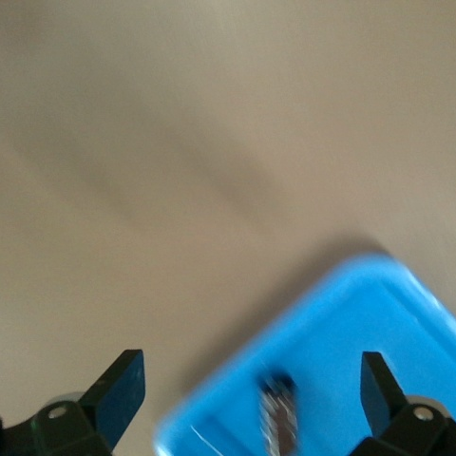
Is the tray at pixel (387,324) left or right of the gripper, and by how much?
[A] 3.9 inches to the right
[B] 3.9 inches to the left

A

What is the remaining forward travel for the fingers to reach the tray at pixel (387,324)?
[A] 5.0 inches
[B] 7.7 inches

A

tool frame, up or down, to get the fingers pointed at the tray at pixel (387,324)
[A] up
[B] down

B

